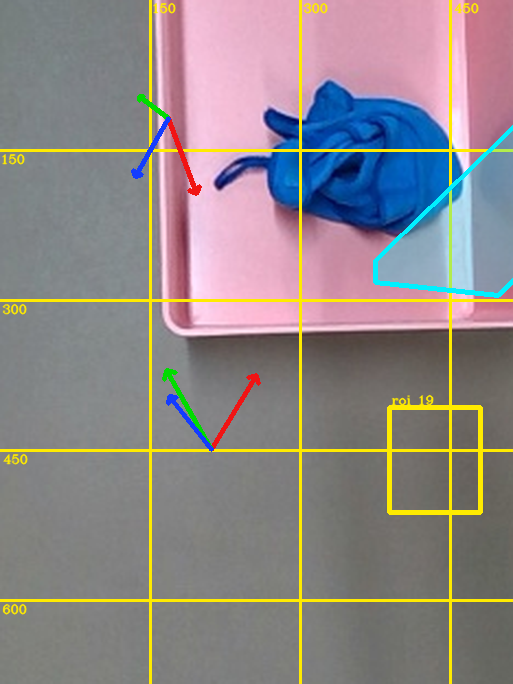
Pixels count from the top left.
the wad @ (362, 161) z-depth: 59.6 centimetres
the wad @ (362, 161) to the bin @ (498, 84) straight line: 11.3 centimetres
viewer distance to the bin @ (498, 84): 59.7 centimetres
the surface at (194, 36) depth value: 63.4 centimetres
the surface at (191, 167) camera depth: 63.2 centimetres
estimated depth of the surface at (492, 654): 63.5 centimetres
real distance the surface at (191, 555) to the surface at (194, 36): 38.0 centimetres
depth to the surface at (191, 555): 62.1 centimetres
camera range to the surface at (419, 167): 61.8 centimetres
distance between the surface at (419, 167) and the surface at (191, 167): 16.7 centimetres
